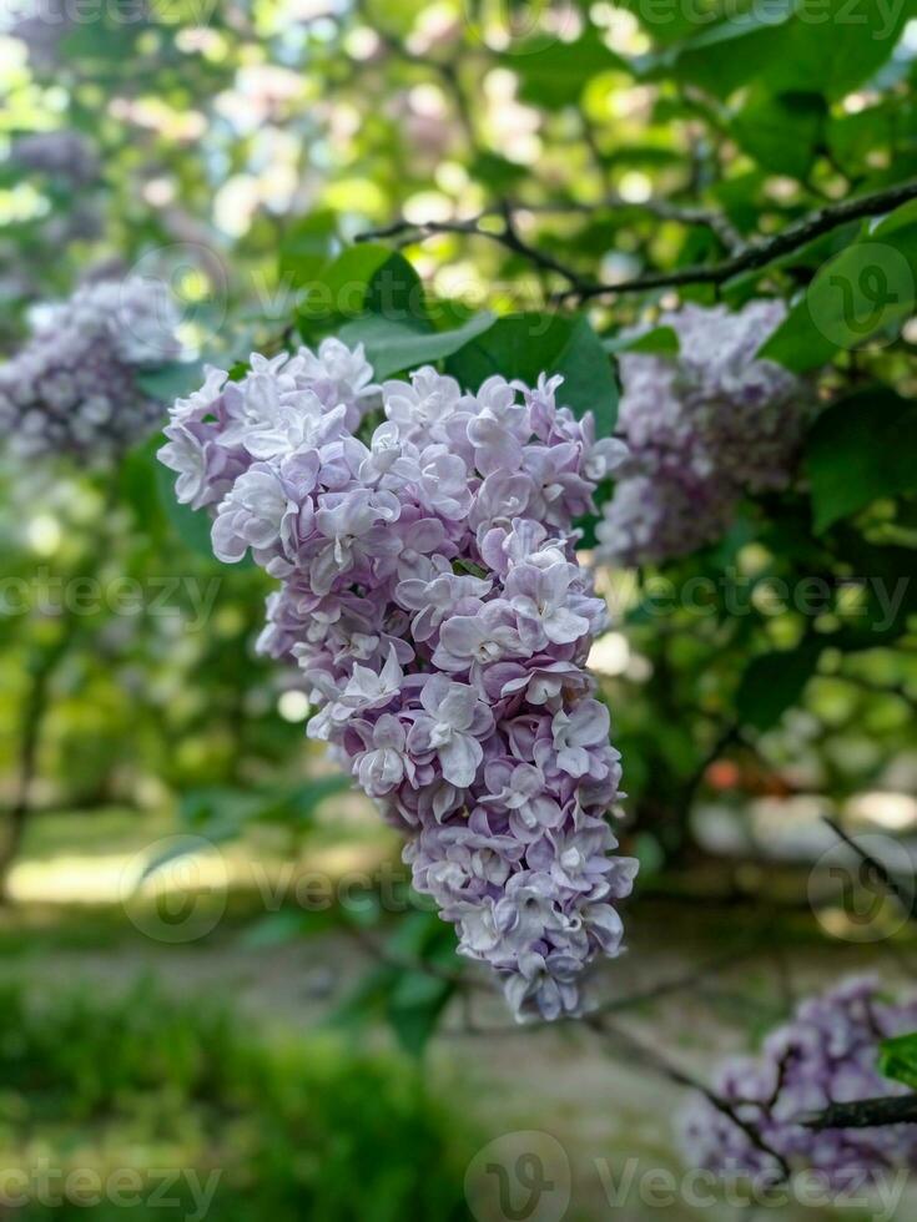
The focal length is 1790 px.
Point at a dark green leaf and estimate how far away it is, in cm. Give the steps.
Position in the image: (408, 342)
Edges: (346, 343), (492, 324)
Size in pixels = sqrt((492 - 346)^2 + (343 - 324)^2) = 147 px
Real size ≈ 3.6 cm
Depth = focal length * real size / size in pixels = 1790 * 3.6 / 147 = 43.8 cm
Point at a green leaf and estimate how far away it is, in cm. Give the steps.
Position in the image: (548, 357)
Edges: (472, 341), (616, 383)
Size in pixels = sqrt((616 - 472)^2 + (383 - 341)^2) = 150 px
Real size ≈ 3.9 cm
Depth = focal length * real size / size in pixels = 1790 * 3.9 / 150 = 46.5 cm
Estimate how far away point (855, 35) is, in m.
0.525
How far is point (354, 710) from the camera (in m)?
0.388
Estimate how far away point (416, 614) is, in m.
0.392
